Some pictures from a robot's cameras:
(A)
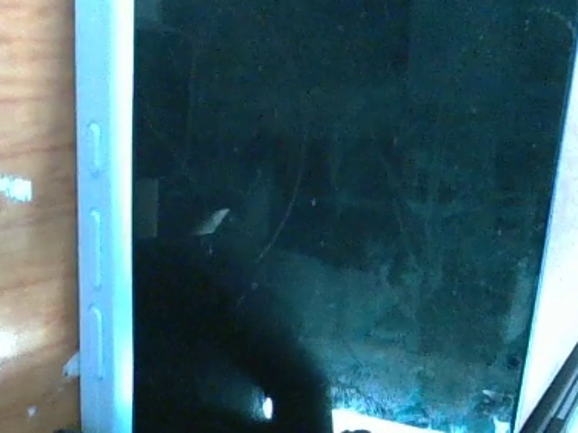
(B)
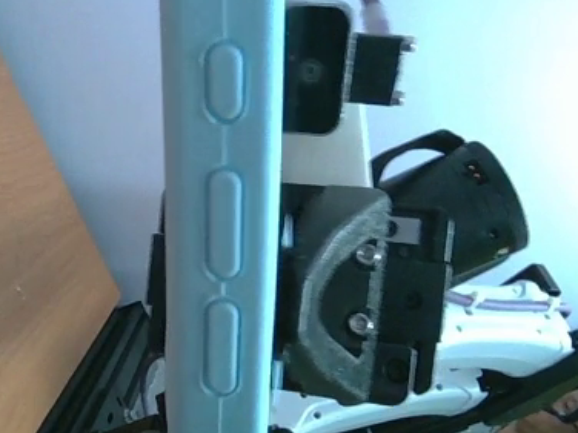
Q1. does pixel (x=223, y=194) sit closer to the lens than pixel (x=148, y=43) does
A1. Yes

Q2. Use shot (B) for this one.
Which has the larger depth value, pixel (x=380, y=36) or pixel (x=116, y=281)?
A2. pixel (x=116, y=281)

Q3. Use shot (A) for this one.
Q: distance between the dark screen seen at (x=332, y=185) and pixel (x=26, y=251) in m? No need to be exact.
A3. 0.05

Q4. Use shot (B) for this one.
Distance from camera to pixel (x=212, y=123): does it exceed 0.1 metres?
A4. No

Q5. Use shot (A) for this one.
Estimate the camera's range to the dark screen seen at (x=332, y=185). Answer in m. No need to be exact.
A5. 0.09

